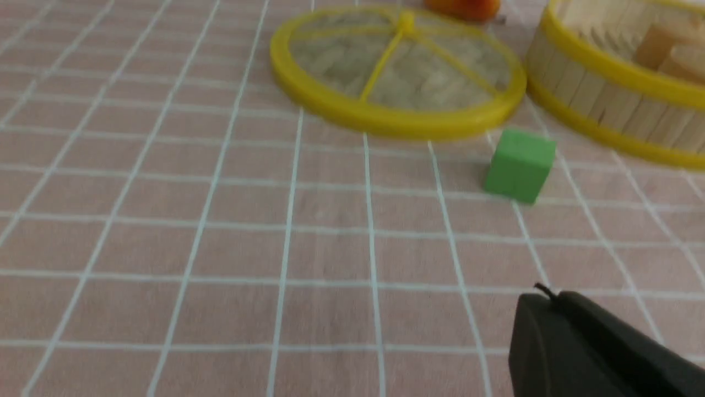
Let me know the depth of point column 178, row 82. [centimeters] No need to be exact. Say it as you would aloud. Thirty-eight centimetres.
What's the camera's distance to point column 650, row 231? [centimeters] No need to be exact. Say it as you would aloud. Thirty-two centimetres.
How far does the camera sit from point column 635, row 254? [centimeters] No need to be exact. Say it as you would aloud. Thirty centimetres.
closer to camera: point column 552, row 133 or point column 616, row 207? Point column 616, row 207.
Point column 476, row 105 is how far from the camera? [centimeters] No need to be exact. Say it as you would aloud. Thirty-eight centimetres.
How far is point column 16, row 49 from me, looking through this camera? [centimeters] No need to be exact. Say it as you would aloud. Thirty-nine centimetres.
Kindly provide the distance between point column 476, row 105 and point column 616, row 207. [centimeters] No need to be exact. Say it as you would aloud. Twelve centimetres.
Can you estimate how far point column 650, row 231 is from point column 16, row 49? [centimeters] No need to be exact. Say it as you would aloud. Forty-eight centimetres.
